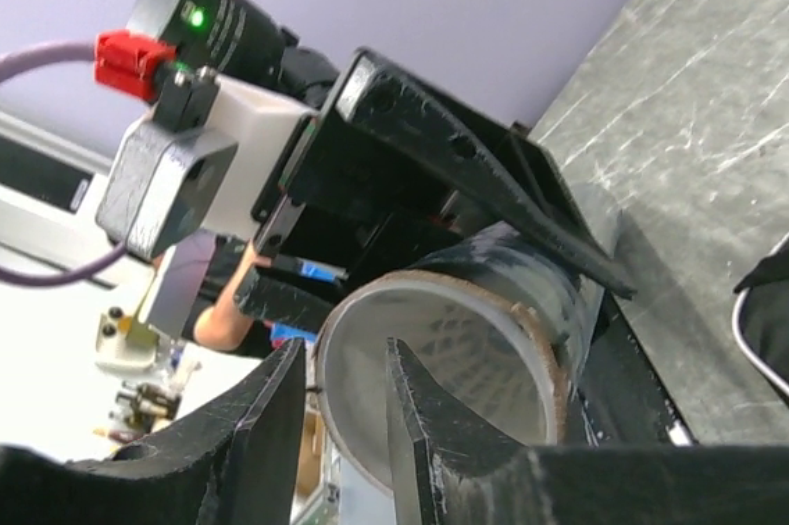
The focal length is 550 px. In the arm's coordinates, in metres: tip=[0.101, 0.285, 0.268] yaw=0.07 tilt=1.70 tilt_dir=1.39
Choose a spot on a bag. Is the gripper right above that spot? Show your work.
Bag: pixel (766, 311)
Spot straight below the gripper: (345, 349)
Offset right in the image ≈ 0.032 m
Offset up in the image ≈ 0.123 m
Image right, in the arm's axes = (cos(yaw), sin(yaw)) = (cos(0.07), sin(0.07)) = (0.998, 0.070)
Image up, in the arm's axes = (-sin(yaw), cos(yaw)) = (-0.070, 0.998)
Move = offset right × image right + offset up × image up = 0.032 × (0.998, 0.070) + 0.123 × (-0.070, 0.998) = (0.023, 0.125) m
New position = tip + move = (0.101, 0.285) + (0.023, 0.125) = (0.124, 0.410) m
Distance to move = √(0.023² + 0.125²) = 0.127 m
Lined up (within 0.02 m)? 0.127 ≥ 0.02, so no
